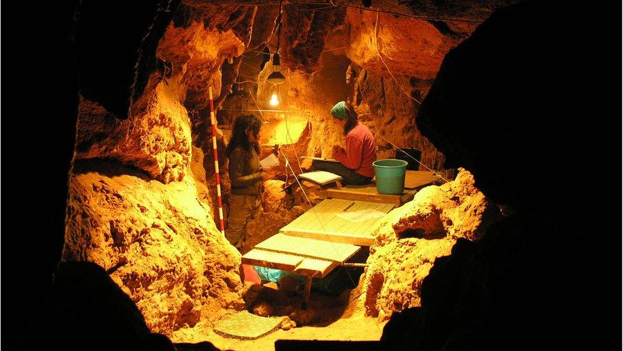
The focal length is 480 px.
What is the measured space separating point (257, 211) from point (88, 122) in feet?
18.8

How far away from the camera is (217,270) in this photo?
6594 mm

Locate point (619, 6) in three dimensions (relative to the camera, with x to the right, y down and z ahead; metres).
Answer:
(1.18, -0.65, 1.86)

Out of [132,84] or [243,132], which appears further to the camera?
[243,132]

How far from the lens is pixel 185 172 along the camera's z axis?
6.72 m

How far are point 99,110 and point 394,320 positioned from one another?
3.40 meters

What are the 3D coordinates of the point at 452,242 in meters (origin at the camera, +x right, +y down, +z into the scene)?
(1.61, 0.76, 5.52)

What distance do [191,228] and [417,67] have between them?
4374 mm

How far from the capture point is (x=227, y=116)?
15250mm

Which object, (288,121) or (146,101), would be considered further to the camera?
(288,121)

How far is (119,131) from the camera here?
5.12 m

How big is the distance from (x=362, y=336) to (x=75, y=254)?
3.34 m

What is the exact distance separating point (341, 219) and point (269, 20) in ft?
13.0

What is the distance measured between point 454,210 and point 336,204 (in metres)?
3.30

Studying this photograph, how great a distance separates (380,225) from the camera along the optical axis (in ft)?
23.5

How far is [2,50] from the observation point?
183 cm

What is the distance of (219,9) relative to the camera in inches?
250

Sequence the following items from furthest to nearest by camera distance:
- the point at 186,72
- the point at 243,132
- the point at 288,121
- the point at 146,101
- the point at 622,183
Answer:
1. the point at 288,121
2. the point at 243,132
3. the point at 186,72
4. the point at 146,101
5. the point at 622,183

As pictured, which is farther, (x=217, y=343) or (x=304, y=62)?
(x=304, y=62)

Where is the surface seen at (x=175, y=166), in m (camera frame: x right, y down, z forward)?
(-1.81, -0.12, 6.48)

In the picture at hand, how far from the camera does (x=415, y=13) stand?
540 cm

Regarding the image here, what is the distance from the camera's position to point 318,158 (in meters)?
9.95

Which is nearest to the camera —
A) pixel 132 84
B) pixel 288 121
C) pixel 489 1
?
pixel 132 84
